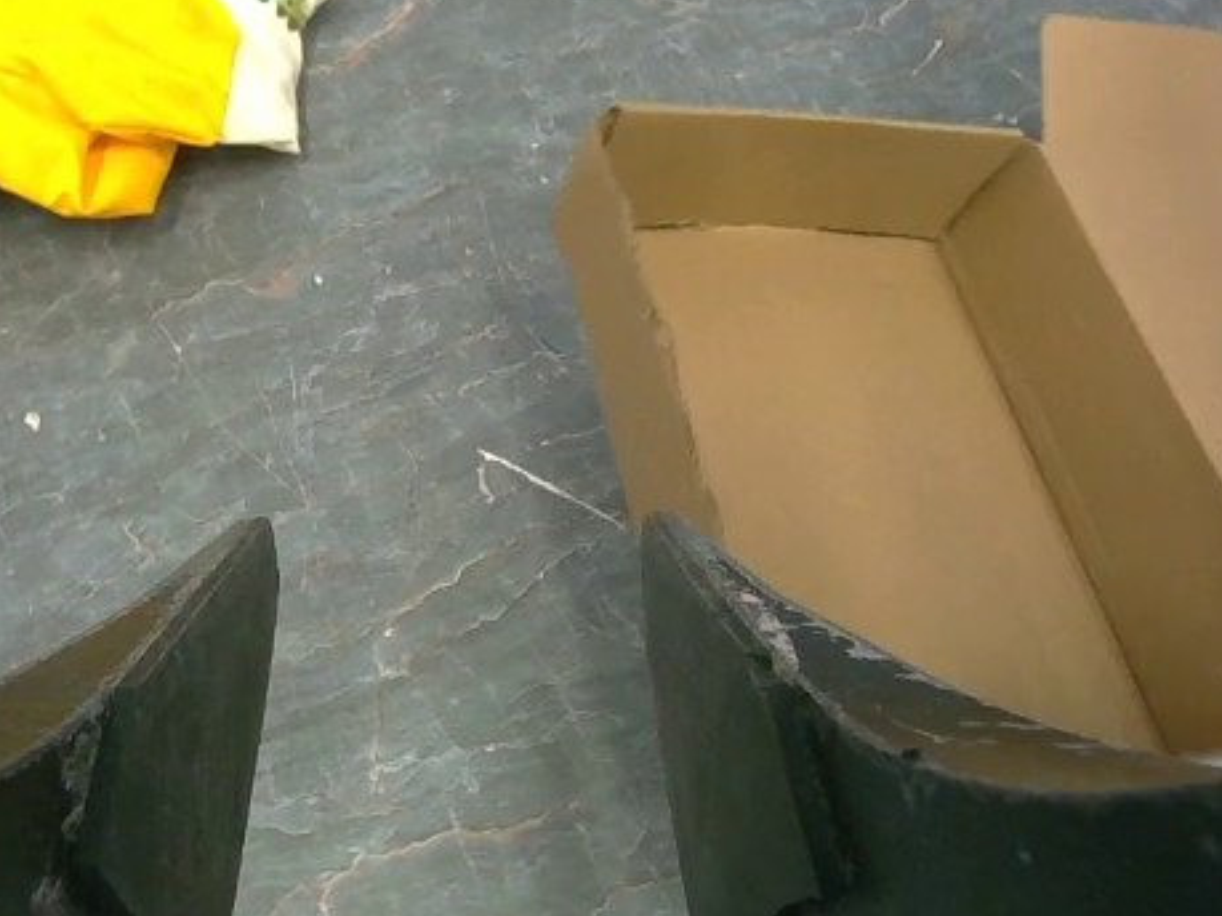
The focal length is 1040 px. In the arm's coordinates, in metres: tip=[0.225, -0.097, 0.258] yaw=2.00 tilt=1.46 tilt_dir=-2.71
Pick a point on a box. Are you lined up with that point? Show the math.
Box: at (962, 379)
Spot straight below the gripper: (481, 859)
Offset right in the picture ≈ 0.188 m
Offset up in the picture ≈ 0.158 m
Picture right, in the arm's axes = (cos(yaw), sin(yaw)) = (cos(2.00), sin(2.00)) = (-0.416, 0.909)
Picture up, in the arm's axes = (-sin(yaw), cos(yaw)) = (-0.909, -0.416)
Move = offset right × picture right + offset up × picture up = 0.188 × (-0.416, 0.909) + 0.158 × (-0.909, -0.416) = (-0.222, 0.105) m
Target = tip + move = (0.225, -0.097) + (-0.222, 0.105) = (0.003, 0.008) m
Distance to move = √((-0.222)² + 0.105²) = 0.246 m
Lined up (within 0.02 m)? 0.246 ≥ 0.02, so no
